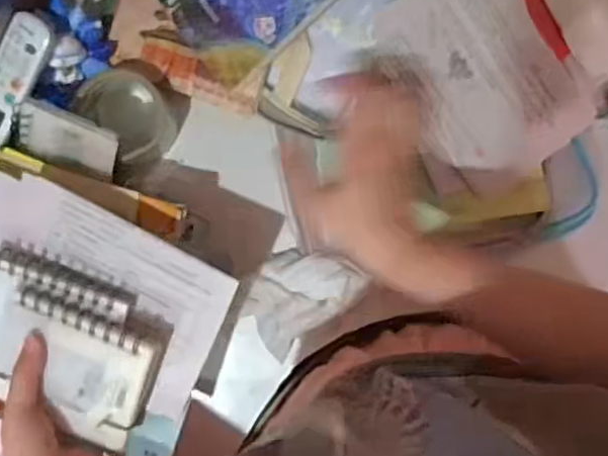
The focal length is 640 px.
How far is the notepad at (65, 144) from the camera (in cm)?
57.7
